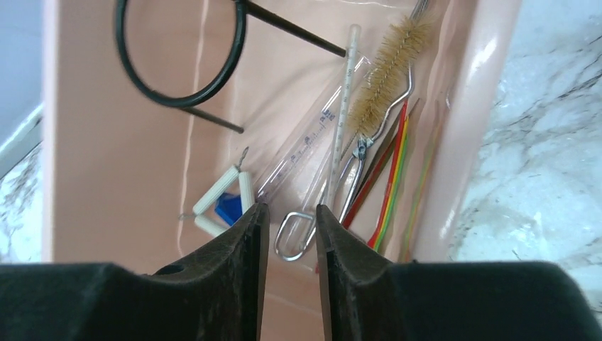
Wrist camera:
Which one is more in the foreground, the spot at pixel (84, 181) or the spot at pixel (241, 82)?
spot at pixel (84, 181)
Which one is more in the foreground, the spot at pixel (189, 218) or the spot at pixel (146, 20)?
spot at pixel (146, 20)
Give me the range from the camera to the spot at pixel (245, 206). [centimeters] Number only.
24.7
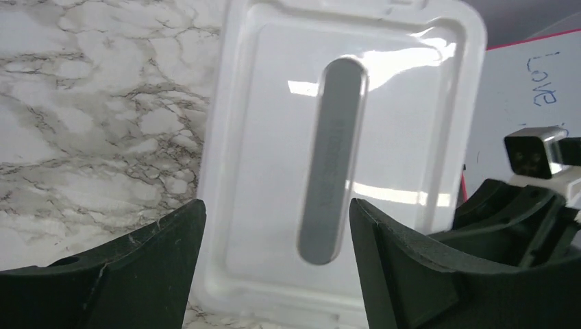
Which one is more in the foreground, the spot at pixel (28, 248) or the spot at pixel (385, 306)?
spot at pixel (385, 306)
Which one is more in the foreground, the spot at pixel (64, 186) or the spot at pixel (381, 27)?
spot at pixel (381, 27)
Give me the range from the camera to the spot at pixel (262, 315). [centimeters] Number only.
25.1
